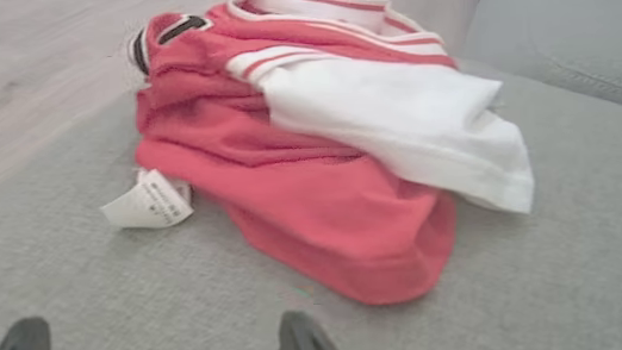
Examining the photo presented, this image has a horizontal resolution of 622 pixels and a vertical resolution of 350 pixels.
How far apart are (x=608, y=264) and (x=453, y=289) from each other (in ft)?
0.253

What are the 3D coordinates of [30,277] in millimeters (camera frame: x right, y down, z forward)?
(-109, 39, 210)

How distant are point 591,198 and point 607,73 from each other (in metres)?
0.382

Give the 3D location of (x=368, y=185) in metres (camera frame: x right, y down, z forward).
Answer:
(0.021, 0.005, 0.242)

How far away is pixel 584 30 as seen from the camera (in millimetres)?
727

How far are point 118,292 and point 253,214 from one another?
0.207 ft

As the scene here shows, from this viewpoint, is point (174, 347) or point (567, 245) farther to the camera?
point (567, 245)

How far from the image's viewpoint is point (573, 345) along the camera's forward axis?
9.26 inches

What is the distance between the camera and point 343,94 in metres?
0.263

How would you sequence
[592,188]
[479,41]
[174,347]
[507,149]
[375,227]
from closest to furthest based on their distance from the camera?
1. [174,347]
2. [375,227]
3. [507,149]
4. [592,188]
5. [479,41]

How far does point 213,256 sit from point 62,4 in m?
1.442

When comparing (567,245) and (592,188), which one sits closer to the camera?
(567,245)

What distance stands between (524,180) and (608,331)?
0.075 metres

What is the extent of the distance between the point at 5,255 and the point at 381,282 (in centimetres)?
15.0

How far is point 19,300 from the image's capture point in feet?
0.652

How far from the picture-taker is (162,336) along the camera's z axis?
198 millimetres

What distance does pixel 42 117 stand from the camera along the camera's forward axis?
0.998m

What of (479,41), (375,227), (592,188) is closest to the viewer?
(375,227)

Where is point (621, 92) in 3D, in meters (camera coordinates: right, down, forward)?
(0.286, -0.073, 0.653)

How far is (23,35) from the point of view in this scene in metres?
1.265

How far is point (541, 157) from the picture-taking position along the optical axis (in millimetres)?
356

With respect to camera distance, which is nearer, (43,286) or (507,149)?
(43,286)

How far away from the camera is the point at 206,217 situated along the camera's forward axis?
0.256 m
